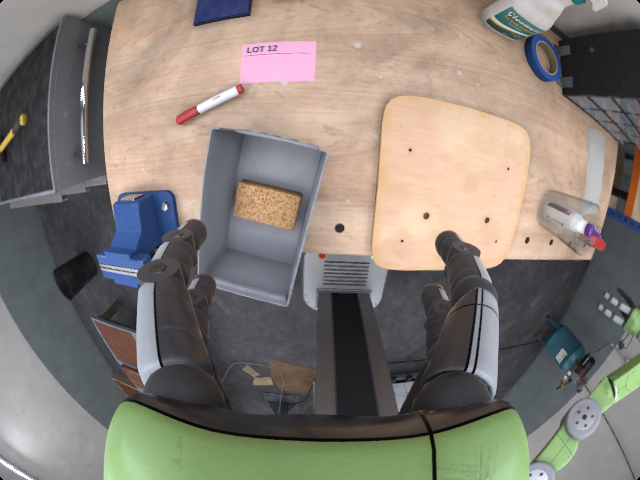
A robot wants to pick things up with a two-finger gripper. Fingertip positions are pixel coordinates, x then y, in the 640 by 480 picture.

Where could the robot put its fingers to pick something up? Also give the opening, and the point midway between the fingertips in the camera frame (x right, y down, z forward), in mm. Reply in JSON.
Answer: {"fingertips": [[269, 120], [285, 155]], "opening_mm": 61, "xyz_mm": [-64, -155, 336]}

